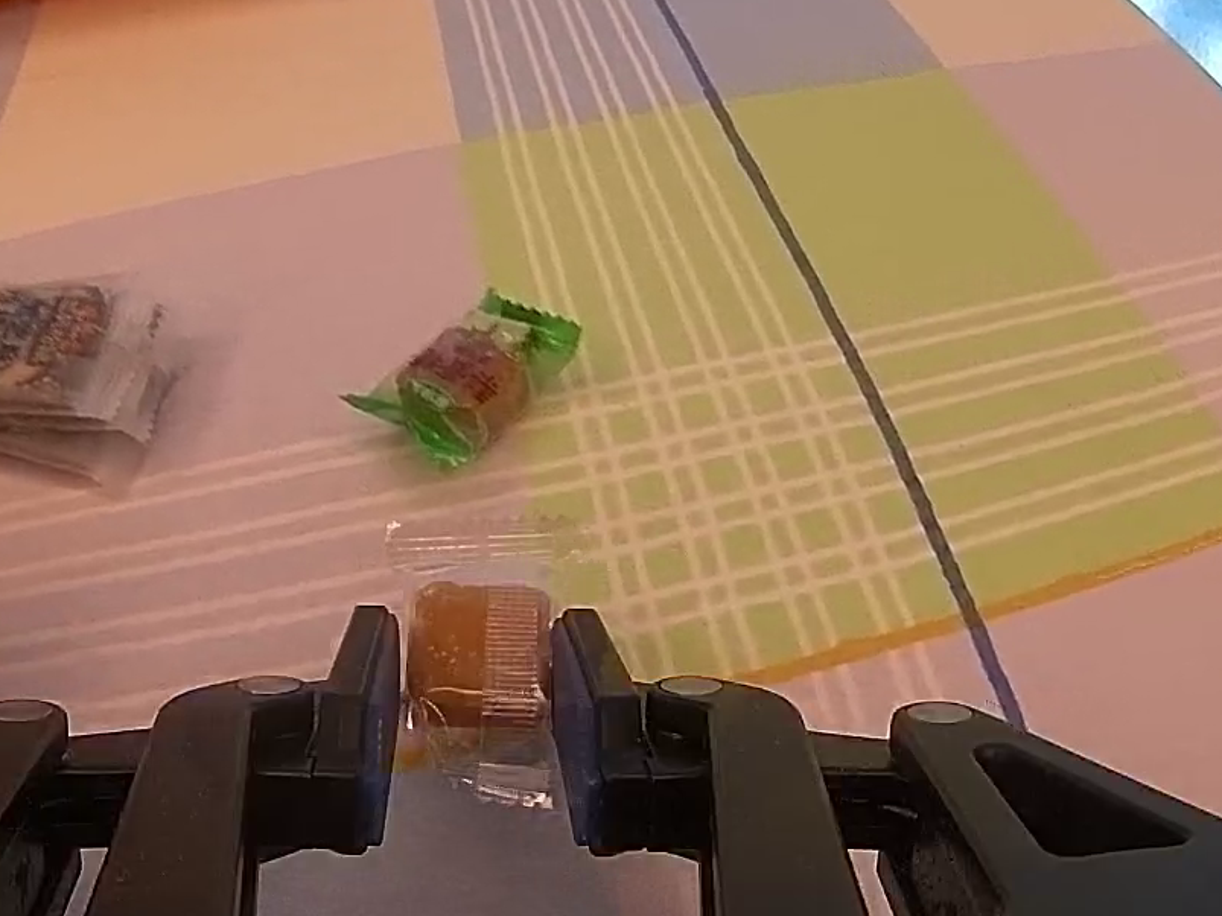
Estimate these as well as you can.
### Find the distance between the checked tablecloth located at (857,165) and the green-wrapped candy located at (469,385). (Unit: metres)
0.130 m

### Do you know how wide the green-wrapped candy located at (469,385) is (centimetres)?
2.3 cm

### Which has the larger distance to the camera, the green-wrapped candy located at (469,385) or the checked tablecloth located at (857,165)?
the checked tablecloth

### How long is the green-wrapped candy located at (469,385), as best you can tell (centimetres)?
3.9 cm

